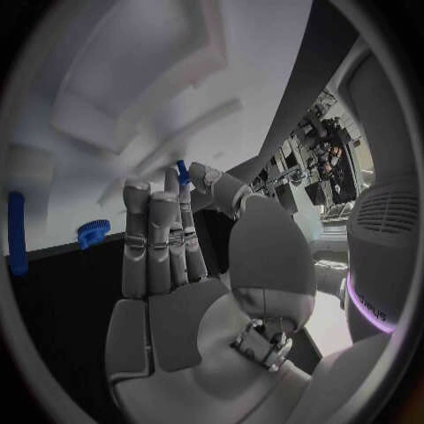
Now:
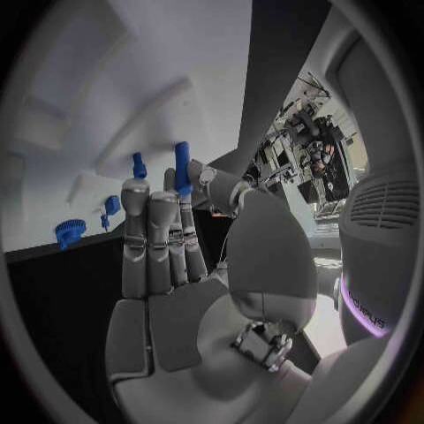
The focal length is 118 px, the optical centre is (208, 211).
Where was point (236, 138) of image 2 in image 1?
[259, 147]
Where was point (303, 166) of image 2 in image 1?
[310, 168]
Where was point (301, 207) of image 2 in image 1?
[308, 209]
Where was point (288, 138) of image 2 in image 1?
[295, 139]
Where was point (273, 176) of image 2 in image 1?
[281, 177]
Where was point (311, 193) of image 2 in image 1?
[318, 195]
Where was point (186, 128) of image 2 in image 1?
[226, 139]
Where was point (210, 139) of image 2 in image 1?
[240, 148]
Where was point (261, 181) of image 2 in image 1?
[269, 182]
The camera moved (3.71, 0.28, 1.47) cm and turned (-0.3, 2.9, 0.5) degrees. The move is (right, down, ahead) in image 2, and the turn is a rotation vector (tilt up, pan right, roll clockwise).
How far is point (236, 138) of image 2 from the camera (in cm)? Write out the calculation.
Match in image 1: (259, 147)
Lens distortion: too large to triangulate
Depth by eye ≈ 18.7 cm
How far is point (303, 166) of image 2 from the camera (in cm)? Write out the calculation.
Match in image 1: (310, 168)
Lens distortion: too large to triangulate
Depth by eye ≈ 176.5 cm
